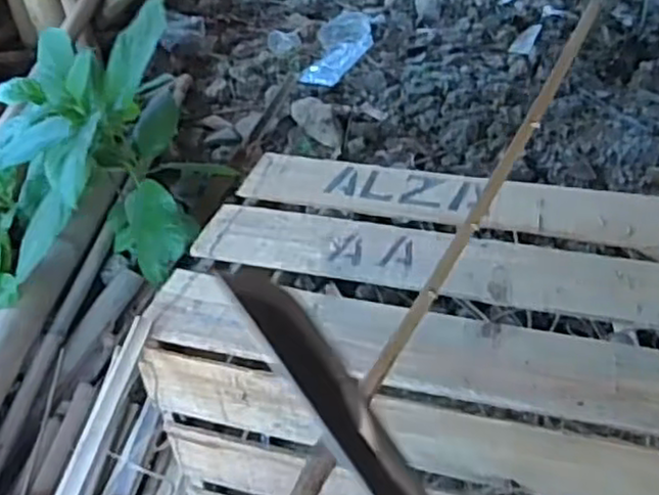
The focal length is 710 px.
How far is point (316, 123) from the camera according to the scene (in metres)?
1.623

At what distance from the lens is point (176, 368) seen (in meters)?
0.732

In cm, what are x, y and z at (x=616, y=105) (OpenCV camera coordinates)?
(66.9, -33.2, 161.3)

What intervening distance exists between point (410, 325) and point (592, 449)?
0.883ft

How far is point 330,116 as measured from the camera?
1.612 meters

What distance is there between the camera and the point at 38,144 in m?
1.177

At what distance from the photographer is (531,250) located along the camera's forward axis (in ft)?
2.475

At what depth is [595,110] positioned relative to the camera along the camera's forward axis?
5.263 feet

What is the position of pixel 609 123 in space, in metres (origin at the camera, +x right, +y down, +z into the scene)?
(0.628, -0.281, 1.558)

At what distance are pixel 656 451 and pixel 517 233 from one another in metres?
0.273

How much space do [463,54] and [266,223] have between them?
48.49 inches

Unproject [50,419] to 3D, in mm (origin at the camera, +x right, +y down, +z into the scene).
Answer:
(-395, 240, 1035)

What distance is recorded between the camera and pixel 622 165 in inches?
57.02

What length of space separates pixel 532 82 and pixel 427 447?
4.211 ft

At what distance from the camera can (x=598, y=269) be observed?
2.361 ft

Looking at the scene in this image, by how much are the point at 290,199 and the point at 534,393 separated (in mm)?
384

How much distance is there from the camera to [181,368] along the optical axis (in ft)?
2.396
